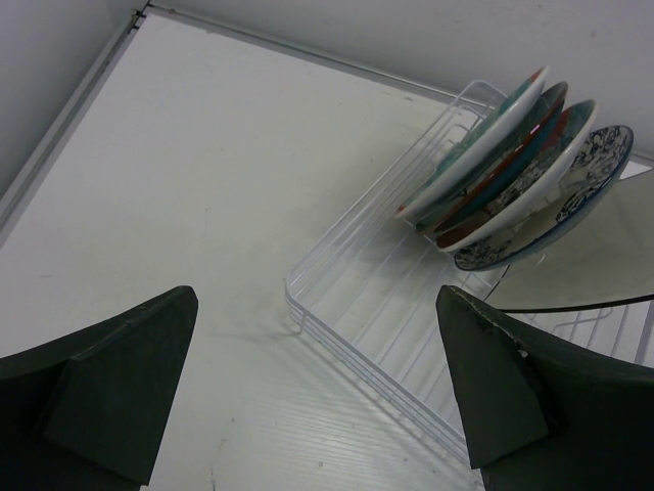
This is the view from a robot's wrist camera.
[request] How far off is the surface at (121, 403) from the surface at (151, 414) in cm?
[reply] 1.9
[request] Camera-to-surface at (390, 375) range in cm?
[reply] 41.2
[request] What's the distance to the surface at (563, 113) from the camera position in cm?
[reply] 37.2
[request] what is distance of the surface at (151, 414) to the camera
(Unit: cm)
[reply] 11.4
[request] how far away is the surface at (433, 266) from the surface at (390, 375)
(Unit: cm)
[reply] 14.5
